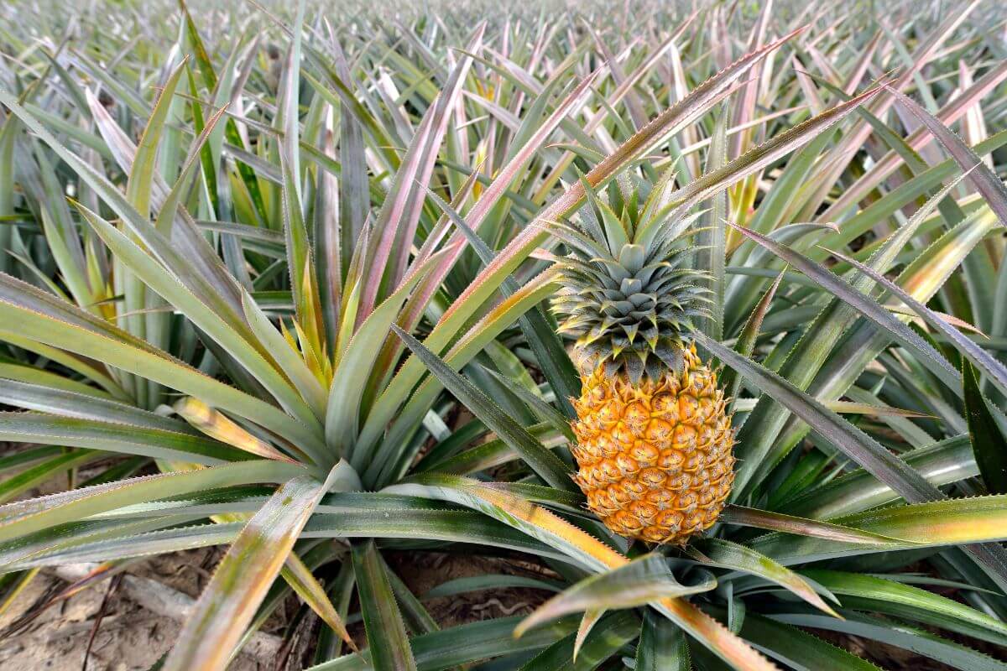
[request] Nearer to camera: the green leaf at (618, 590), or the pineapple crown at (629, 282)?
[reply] It looks like the green leaf is nearer.
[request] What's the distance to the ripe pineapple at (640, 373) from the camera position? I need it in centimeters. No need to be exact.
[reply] Somewhere near 57 centimeters.
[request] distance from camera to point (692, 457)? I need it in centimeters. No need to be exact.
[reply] Approximately 58 centimeters.
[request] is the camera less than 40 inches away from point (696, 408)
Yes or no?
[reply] yes
